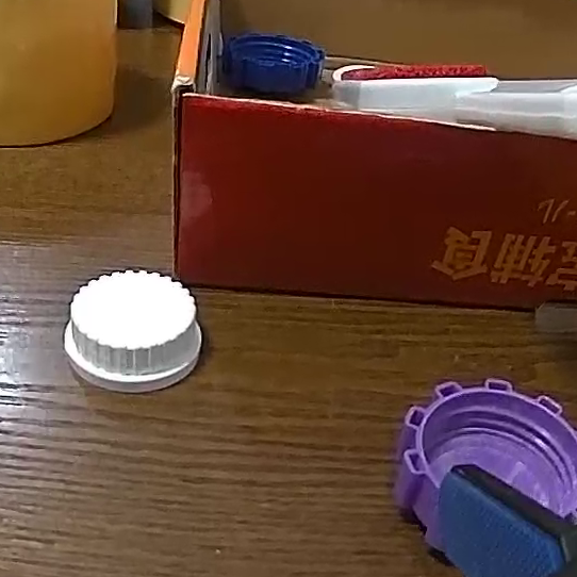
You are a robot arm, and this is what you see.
1. Suppose someone exchanges the positions of the yellow mug and the purple cap at (517, 439); where would the yellow mug sit relative to the purple cap at (517, 439) in the photo, right or left?
Right.
2. With one ping from a sonar on the camera, would it pick up the echo off the yellow mug after the one off the purple cap at (517, 439)?
Yes.
3. If every pixel's y were replaced by height minus y, which side would the yellow mug land on, left or right?
Left.
4. If the robot shifts sideways to the camera's right, does it go toward or away from the white cap at (133, 338)?
Away from.
5. Would the purple cap at (517, 439) need a longer hook than the yellow mug to pull it in to the camera?
No.
6. Sliding the white cap at (133, 338) straight sideways out of the frame, which way is the shorter trip, right or left?
Left.
